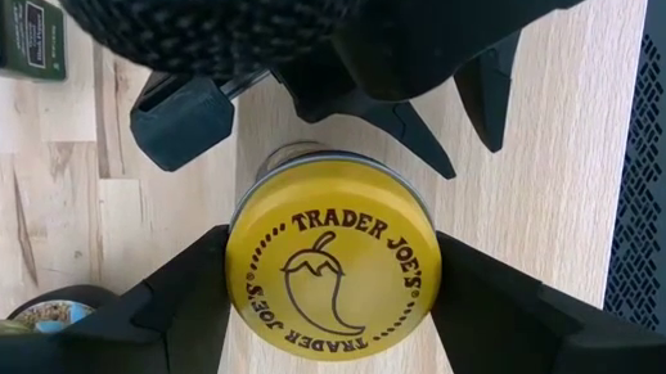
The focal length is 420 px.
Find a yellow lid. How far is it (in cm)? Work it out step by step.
Pixel: (334, 264)
Edges: (226, 260), (440, 260)
Apparent size = 440 - 226 = 214 px
Real size: about 4.6 cm
Distance from the camera = focal length * real size / apparent size = 420 * 4.6 / 214 = 9.0 cm
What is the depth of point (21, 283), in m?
0.357
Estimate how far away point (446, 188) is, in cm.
20.8
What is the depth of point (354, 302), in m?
0.091
